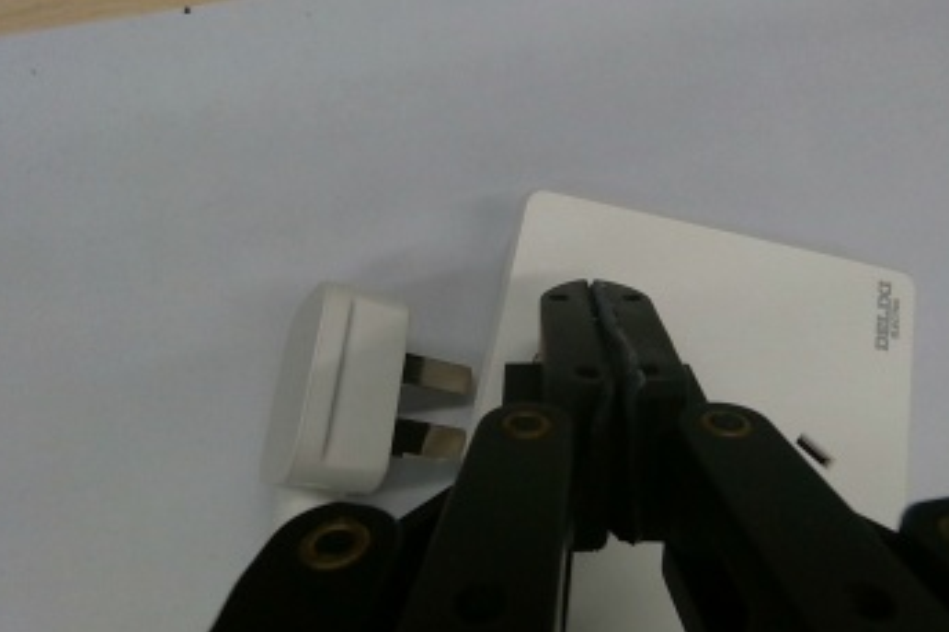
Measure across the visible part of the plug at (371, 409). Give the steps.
Physical size ≈ 3.3 cm
Edge pixels: (355, 491), (393, 302)
Apparent size = √((393 - 355)² + (491 - 302)²) = 193 px
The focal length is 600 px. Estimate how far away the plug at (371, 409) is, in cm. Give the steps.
Depth = focal length · physical size / apparent size = 600 · 3.3 / 193 = 10.3 cm
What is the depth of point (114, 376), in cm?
12.9
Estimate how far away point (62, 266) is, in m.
0.13
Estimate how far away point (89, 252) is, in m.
0.13
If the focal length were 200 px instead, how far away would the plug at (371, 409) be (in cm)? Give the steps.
Depth = focal length · physical size / apparent size = 200 · 3.3 / 193 = 3.4 cm
